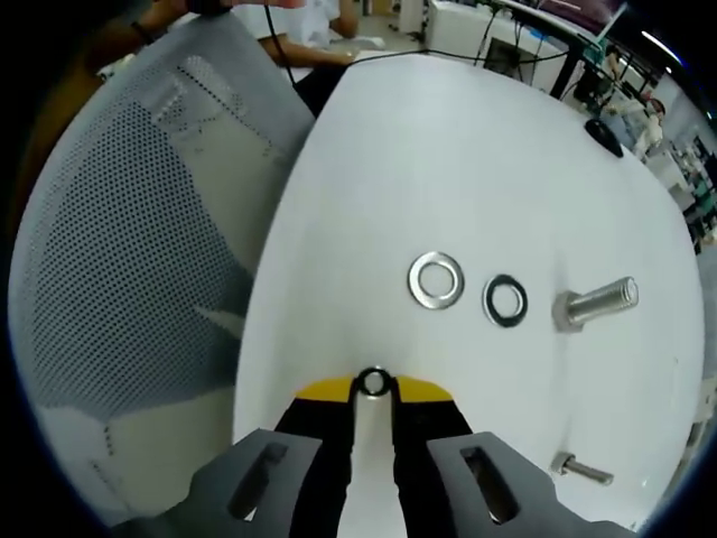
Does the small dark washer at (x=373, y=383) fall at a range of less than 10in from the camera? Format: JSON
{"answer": true}

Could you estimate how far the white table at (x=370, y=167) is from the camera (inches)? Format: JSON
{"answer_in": 6.6}

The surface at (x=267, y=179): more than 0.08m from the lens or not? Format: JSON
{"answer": true}

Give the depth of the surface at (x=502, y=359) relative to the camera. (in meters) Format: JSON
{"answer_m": 0.121}

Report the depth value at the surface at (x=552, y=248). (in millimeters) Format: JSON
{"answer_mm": 144}

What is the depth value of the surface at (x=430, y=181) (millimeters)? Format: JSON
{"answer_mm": 163}

